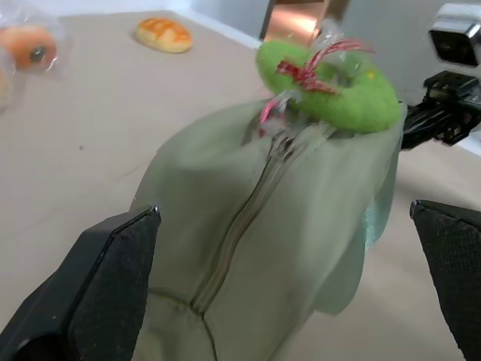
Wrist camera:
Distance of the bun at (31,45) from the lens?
43.6 cm
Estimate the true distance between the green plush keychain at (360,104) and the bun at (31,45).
43.2 cm
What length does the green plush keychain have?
6.9 cm
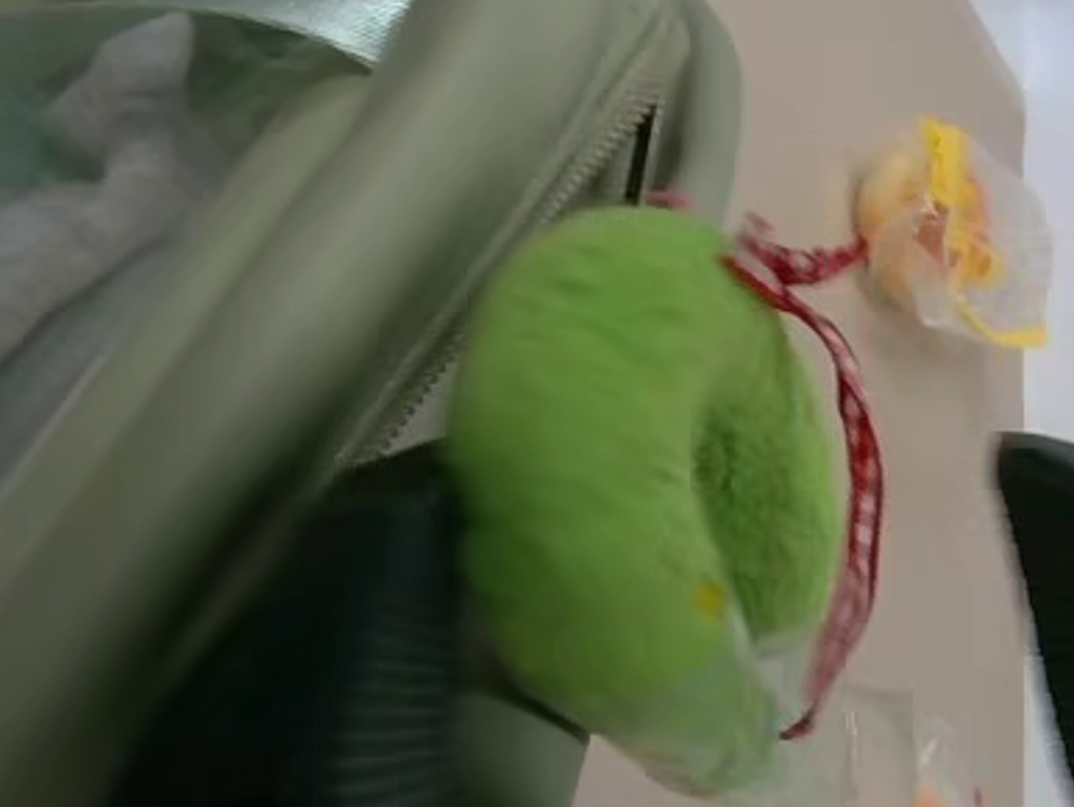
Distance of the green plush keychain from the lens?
8.9 cm
